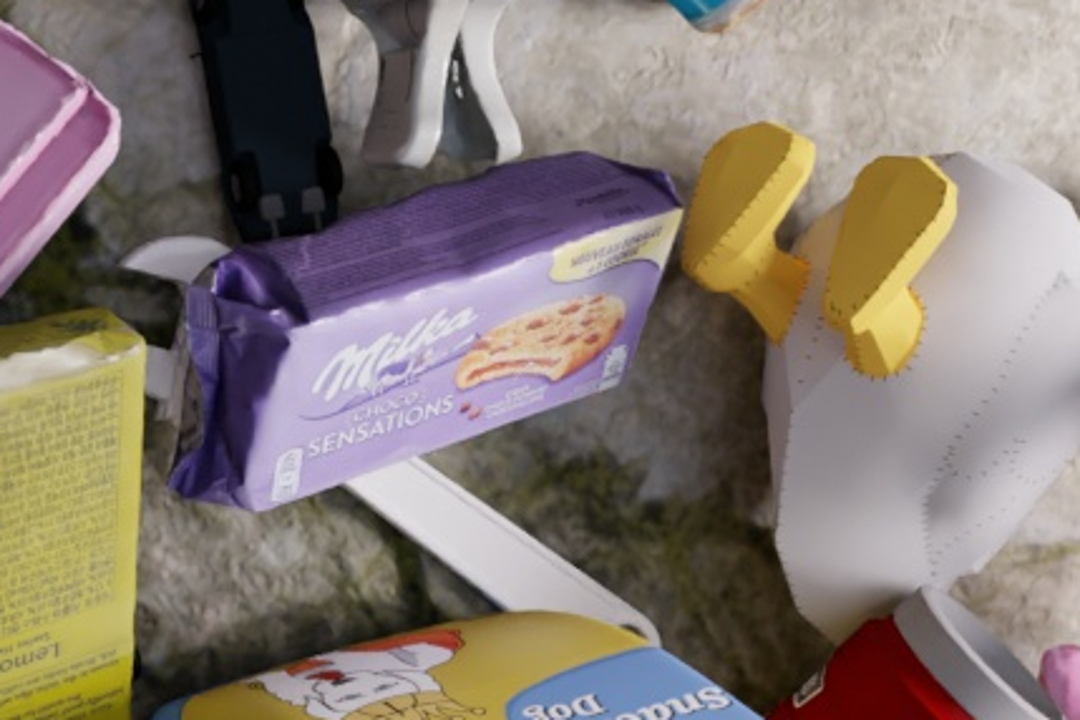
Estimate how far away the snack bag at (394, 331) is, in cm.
83.5
